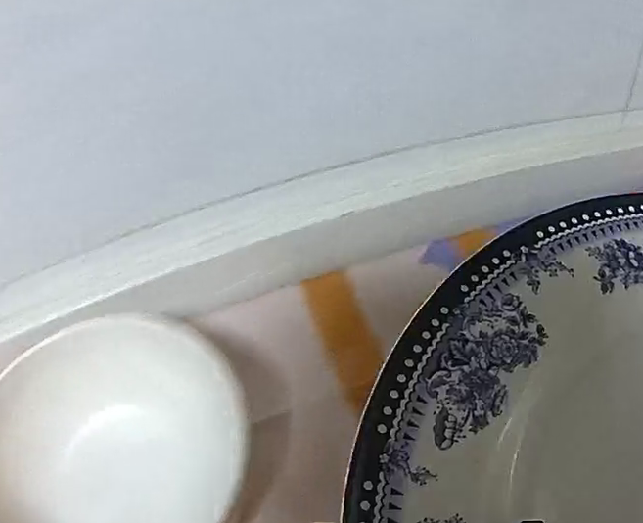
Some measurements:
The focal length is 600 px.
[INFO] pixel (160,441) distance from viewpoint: 0.247 metres
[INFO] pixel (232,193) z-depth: 0.280 metres
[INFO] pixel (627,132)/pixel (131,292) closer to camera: pixel (131,292)
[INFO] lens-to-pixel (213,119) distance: 0.252 metres
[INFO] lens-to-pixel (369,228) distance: 0.301 metres
